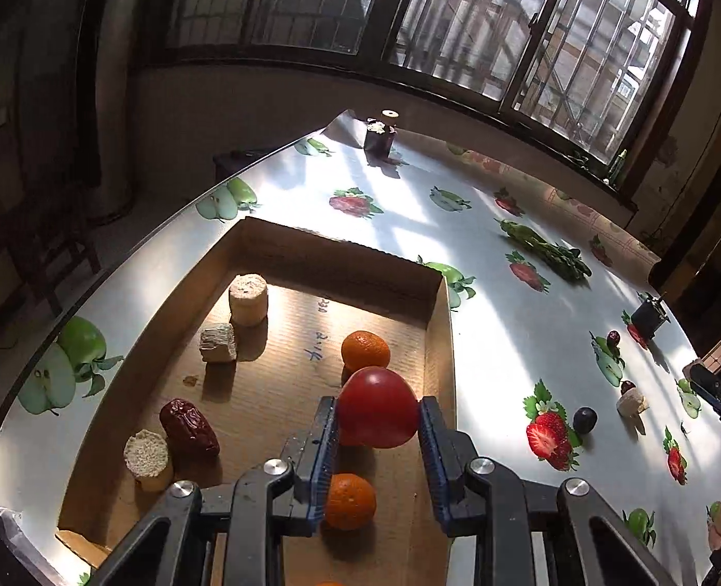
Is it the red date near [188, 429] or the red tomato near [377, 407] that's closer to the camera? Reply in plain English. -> When the red date near [188, 429] and the red tomato near [377, 407] are compared by distance to the camera, the closer is the red tomato.
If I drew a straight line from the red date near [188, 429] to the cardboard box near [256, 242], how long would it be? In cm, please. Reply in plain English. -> Measured in 3D, the distance from the red date near [188, 429] to the cardboard box near [256, 242] is 19.5 cm.
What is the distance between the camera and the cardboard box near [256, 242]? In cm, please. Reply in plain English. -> Looking through the camera, the cardboard box near [256, 242] is about 29.9 cm away.
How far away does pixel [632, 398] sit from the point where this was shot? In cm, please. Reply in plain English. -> Along the camera's viewing axis, pixel [632, 398] is 24.9 cm out.
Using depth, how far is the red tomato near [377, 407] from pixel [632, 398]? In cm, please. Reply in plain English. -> Taking depth into account, the red tomato near [377, 407] and pixel [632, 398] are 34.6 cm apart.
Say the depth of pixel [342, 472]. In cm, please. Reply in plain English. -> From the viewpoint of this photo, pixel [342, 472] is 17.5 cm away.
